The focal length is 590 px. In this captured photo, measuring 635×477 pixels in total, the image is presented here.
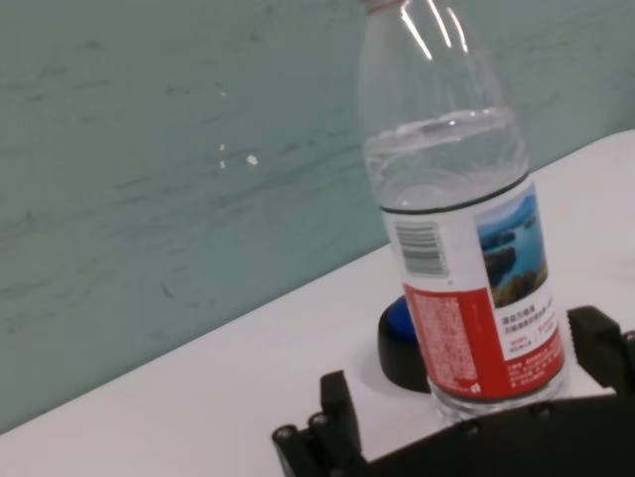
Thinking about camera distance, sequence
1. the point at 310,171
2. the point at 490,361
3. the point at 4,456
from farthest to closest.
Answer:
the point at 310,171
the point at 4,456
the point at 490,361

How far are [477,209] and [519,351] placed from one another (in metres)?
0.07

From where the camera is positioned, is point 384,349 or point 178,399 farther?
point 178,399

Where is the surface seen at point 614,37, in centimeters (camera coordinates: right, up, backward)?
(33.2, 24.3, -68.9)

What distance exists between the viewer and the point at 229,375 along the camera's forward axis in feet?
1.41

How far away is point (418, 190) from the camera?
236mm

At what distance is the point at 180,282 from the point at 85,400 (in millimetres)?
114

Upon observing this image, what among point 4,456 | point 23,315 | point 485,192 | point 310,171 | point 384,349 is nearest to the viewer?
point 485,192

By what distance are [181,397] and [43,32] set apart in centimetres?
27.2

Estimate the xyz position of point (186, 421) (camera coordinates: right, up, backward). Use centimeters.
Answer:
(-9.0, -11.1, -38.9)

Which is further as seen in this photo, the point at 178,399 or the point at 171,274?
the point at 171,274

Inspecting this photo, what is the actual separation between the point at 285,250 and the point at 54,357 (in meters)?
0.20

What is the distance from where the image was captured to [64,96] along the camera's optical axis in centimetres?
43.3

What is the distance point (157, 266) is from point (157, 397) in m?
0.11

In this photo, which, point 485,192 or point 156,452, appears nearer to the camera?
point 485,192

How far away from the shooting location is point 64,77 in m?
0.43

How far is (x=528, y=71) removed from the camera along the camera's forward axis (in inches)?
25.09

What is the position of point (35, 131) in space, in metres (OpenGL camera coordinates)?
(-0.206, 0.084, -0.428)

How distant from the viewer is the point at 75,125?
0.44m

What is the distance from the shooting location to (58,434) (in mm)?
423

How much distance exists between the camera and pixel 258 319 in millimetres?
508

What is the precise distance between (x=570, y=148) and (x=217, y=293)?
0.44 metres

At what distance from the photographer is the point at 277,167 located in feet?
1.71
